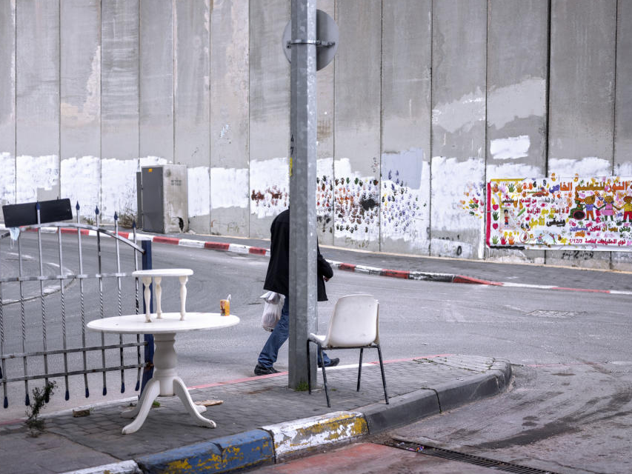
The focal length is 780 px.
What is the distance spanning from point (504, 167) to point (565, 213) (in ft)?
5.86

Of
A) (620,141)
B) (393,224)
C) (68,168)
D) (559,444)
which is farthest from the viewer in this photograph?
(68,168)

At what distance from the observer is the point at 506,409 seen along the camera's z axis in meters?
6.46

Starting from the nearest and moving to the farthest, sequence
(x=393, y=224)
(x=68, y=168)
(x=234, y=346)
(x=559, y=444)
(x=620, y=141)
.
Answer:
(x=559, y=444) → (x=234, y=346) → (x=620, y=141) → (x=393, y=224) → (x=68, y=168)

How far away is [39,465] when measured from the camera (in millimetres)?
4558

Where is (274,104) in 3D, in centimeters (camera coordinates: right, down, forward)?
(-120, -382, 2262)

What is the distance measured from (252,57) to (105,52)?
5533 mm

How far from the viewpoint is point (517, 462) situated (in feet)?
16.4

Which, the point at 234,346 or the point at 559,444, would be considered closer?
the point at 559,444

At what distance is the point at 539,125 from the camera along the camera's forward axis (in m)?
17.9

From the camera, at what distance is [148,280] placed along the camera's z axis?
5.73m

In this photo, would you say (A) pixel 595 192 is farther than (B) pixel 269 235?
No

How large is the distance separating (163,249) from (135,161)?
5.55m

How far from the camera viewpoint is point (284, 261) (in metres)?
7.66

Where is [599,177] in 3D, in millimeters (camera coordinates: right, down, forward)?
(6252, -1314, 17306)

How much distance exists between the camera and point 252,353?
351 inches

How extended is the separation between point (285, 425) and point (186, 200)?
19.7 m

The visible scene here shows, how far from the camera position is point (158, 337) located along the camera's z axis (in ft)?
18.9

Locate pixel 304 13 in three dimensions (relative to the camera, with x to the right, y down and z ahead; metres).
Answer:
(-0.10, -1.86, 6.55)

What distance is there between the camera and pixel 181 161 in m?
24.5

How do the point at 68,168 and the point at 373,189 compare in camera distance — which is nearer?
the point at 373,189

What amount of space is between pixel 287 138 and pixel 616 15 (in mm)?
9100

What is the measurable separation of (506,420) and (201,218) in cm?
1917
